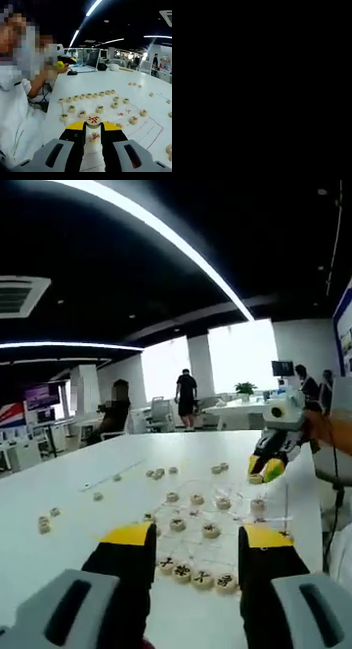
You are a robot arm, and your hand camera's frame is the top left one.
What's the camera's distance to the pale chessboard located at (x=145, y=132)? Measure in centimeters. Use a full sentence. The pale chessboard located at (x=145, y=132) appears at a camera distance of 12.5 centimetres.
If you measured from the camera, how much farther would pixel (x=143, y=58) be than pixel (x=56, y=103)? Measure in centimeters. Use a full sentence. Pixel (x=143, y=58) sits deeper in the scene than pixel (x=56, y=103), by 345.0 centimetres.
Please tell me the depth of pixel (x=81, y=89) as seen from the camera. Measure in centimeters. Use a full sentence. The depth at pixel (x=81, y=89) is 39.3 centimetres.
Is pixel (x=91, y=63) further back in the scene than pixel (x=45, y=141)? yes
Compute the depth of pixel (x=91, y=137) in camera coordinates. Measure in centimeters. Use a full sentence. From the viewpoint of this photo, pixel (x=91, y=137) is 13.5 centimetres away.
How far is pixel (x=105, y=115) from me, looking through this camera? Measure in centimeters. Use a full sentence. Measured from the camera, pixel (x=105, y=115) is 21.4 centimetres away.
